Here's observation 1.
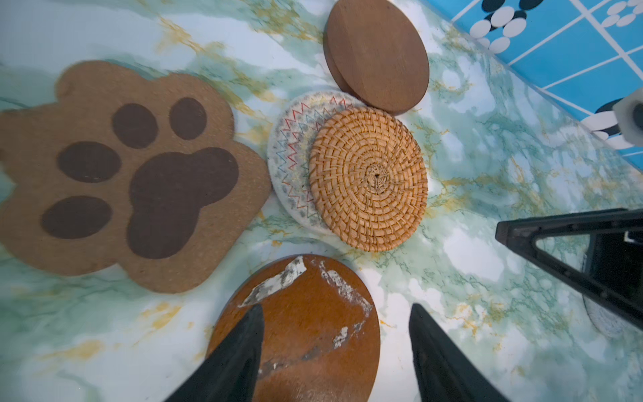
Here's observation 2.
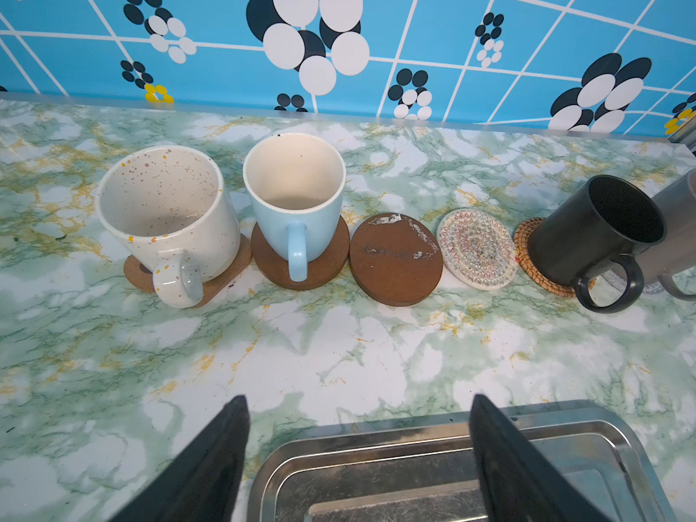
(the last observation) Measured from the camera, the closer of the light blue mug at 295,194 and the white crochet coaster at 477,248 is the light blue mug.
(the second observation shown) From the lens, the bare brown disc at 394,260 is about 32.9 cm away.
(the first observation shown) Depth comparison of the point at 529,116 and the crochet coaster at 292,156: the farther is the point at 529,116.
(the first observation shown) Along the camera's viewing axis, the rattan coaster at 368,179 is 17.4 cm out.
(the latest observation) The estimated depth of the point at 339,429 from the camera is 26.3 cm.
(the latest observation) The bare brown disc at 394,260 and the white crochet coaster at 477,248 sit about 10.9 cm from each other.
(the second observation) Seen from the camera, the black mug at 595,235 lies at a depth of 27.8 cm.
